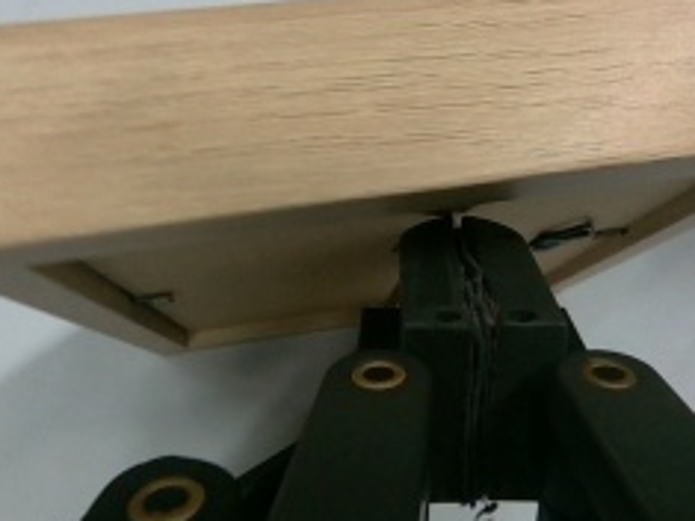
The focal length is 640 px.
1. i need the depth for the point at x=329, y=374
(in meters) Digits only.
0.072
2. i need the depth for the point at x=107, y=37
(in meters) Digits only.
0.087
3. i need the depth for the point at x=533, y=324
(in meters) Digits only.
0.073
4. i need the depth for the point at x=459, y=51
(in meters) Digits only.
0.077
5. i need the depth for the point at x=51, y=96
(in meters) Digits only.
0.085
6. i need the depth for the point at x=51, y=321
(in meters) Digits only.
0.193
